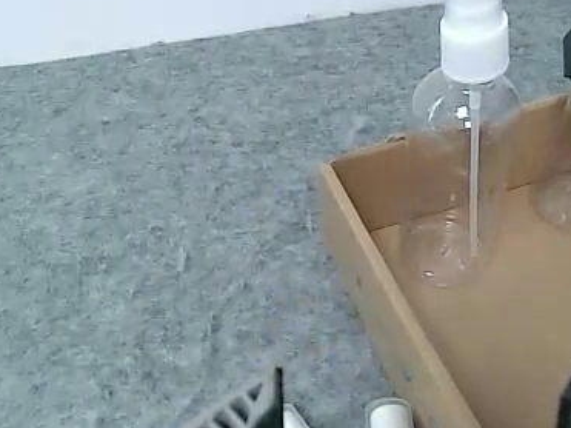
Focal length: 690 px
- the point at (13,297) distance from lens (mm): 377
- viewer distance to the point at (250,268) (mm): 380
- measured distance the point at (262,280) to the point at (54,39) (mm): 295
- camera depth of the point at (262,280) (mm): 373
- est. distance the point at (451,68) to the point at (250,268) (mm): 159
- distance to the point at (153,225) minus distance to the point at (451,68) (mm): 129
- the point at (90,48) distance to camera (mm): 563
